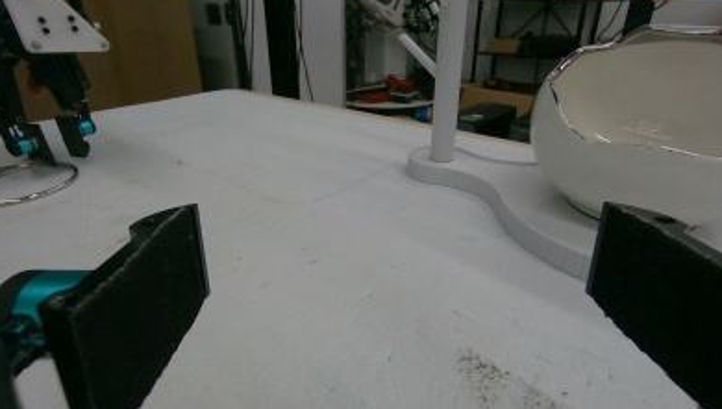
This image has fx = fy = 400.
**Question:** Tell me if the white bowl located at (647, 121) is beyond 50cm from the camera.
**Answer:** No.

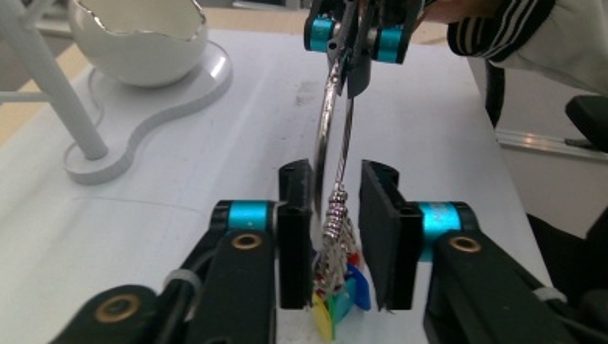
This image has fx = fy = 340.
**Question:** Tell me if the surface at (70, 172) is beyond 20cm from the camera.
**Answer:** Yes.

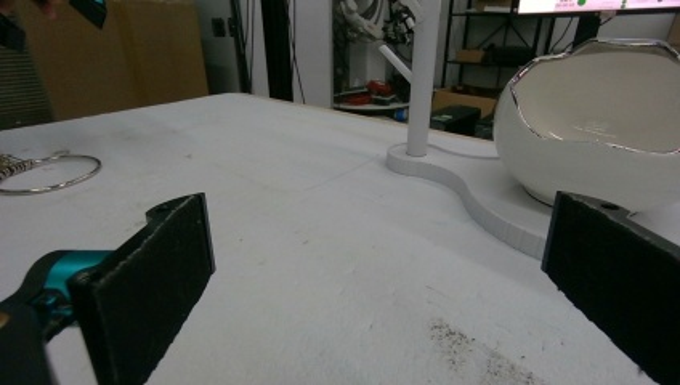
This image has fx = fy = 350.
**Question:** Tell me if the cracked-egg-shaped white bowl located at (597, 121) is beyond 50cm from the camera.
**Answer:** No.

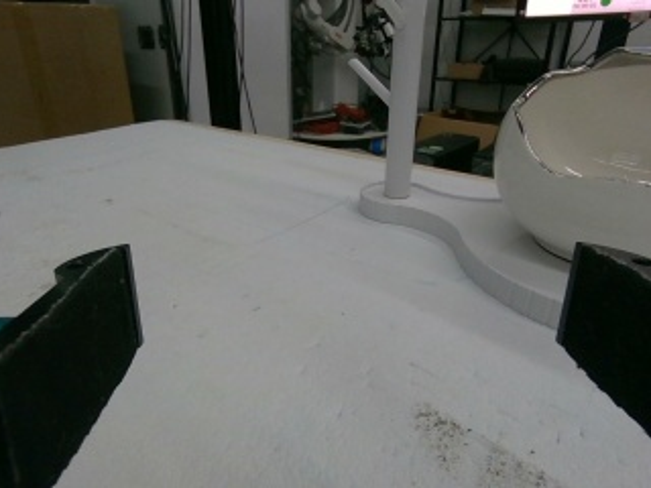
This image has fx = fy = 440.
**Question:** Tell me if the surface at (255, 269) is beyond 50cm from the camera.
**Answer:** No.

